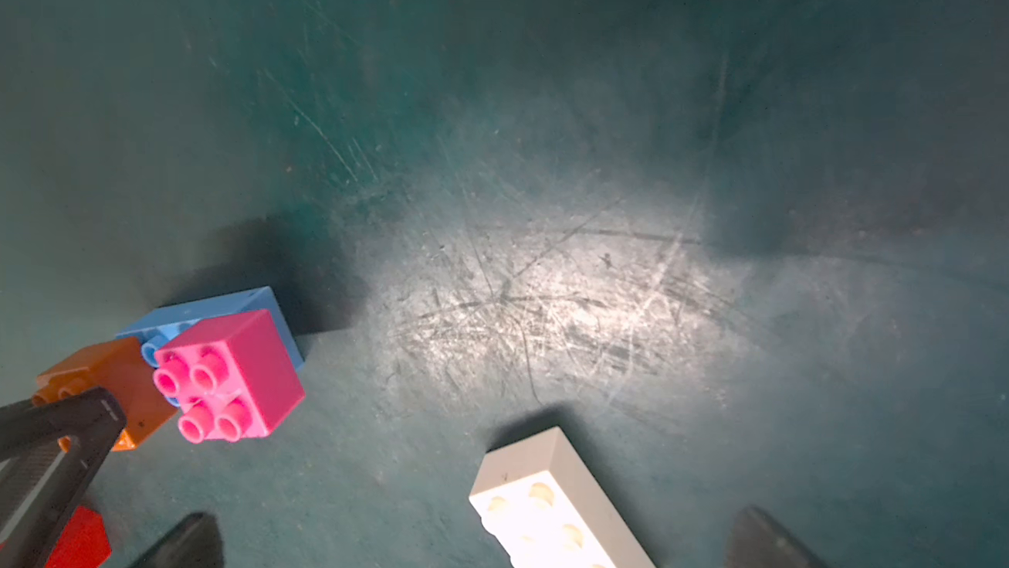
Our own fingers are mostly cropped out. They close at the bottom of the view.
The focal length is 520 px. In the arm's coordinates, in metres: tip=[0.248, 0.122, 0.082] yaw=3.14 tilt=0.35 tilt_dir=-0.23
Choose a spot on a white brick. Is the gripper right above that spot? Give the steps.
White brick: at (567, 542)
Spot straight below the gripper: (542, 336)
Offset right in the image ≈ 0.015 m
Offset up in the image ≈ -0.055 m
Image right, in the arm's axes = (cos(yaw), sin(yaw)) = (cos(3.14), sin(3.14)) = (-1.000, 0.002)
Image up, in the arm's axes = (-sin(yaw), cos(yaw)) = (-0.002, -1.000)
Move = offset right × image right + offset up × image up = 0.015 × (-1.000, 0.002) + (-0.055) × (-0.002, -1.000) = (-0.015, 0.055) m
Goal = tip + move = (0.248, 0.122) + (-0.015, 0.055) = (0.233, 0.177) m
Distance to move = √((-0.015)² + 0.055²) = 0.057 m
Lined up (within 0.02 m)? 0.057 ≥ 0.02, so no
